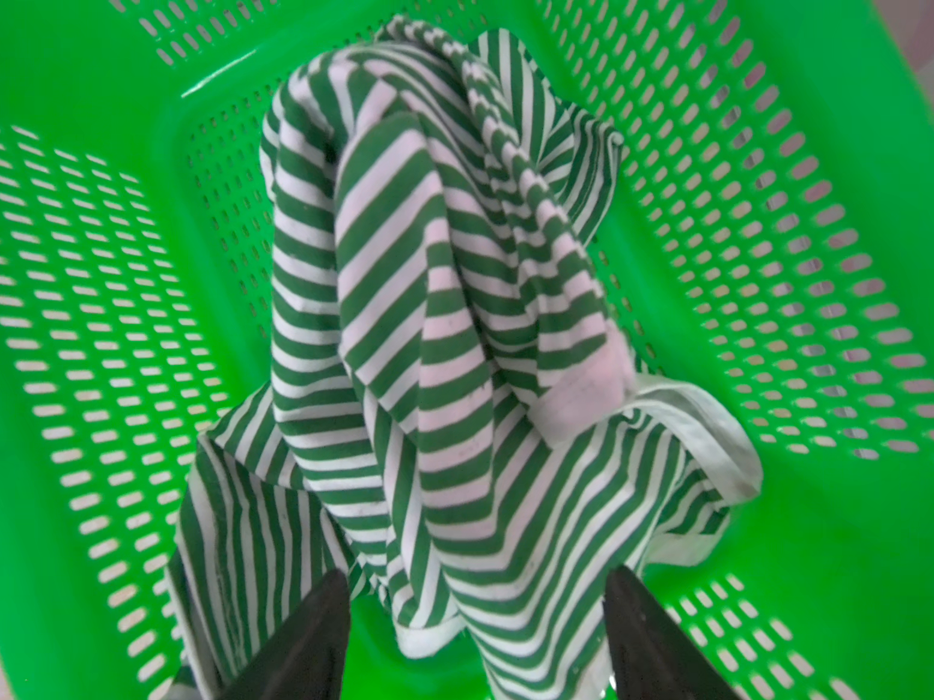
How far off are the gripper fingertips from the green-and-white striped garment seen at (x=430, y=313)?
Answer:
6.1 cm
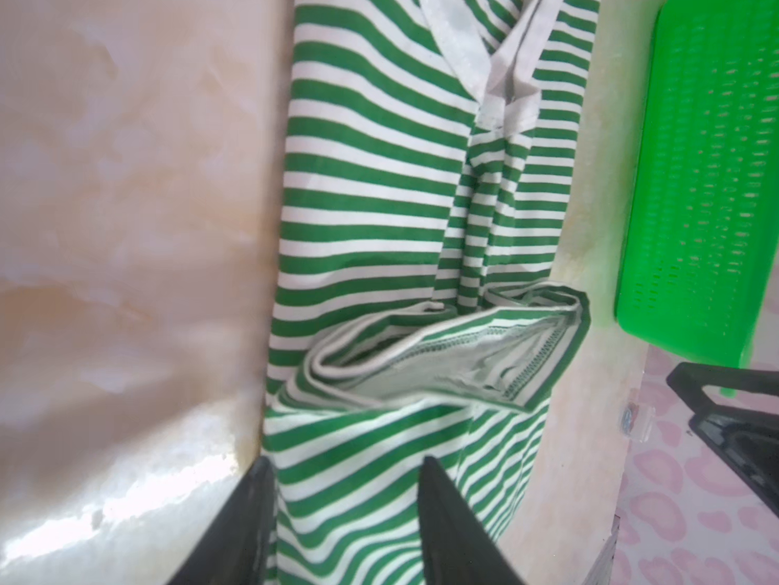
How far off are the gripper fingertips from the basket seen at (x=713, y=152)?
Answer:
38.9 cm
